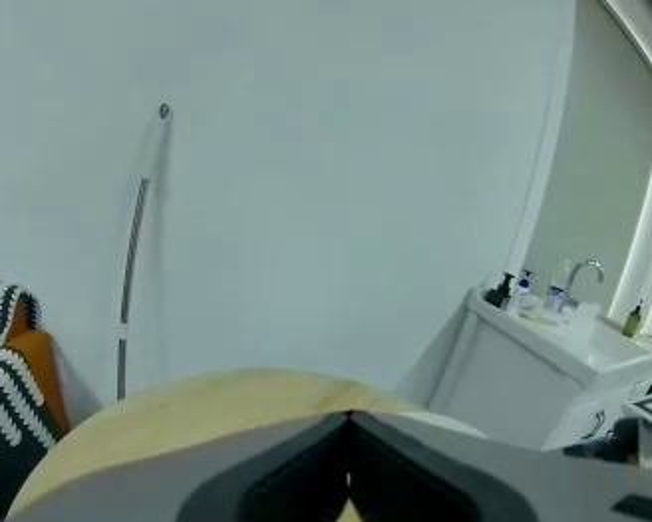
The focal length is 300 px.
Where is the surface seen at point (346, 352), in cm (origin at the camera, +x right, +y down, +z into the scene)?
(6.4, 29.1, 92.6)

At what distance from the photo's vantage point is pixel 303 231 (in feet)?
2.571

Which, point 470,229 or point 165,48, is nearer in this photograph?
point 165,48

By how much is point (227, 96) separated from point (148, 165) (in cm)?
24.4

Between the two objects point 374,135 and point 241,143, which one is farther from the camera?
point 374,135

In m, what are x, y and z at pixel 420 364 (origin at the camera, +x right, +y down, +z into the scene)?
(0.342, 0.380, 1.027)

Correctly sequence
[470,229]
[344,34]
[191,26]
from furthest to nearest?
[470,229], [344,34], [191,26]

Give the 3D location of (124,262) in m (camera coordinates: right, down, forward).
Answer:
(-0.509, 0.003, 0.689)

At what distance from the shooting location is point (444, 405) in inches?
40.82

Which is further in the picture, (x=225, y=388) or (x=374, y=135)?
(x=374, y=135)

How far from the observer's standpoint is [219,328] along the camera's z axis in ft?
2.619

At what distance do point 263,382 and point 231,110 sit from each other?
23.60 inches

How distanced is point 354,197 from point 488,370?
713 mm

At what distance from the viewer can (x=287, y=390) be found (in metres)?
0.466

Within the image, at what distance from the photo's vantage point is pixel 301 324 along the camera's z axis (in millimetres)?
858

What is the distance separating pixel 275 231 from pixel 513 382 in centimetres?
82.2

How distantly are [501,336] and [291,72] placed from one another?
0.973 metres

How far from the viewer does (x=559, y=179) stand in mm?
1095

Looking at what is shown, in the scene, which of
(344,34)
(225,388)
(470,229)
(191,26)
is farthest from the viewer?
(470,229)

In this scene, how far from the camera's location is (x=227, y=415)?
382mm

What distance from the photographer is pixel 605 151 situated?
3.821 feet

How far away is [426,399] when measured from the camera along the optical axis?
1.094m

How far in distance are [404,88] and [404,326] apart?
72.9 cm
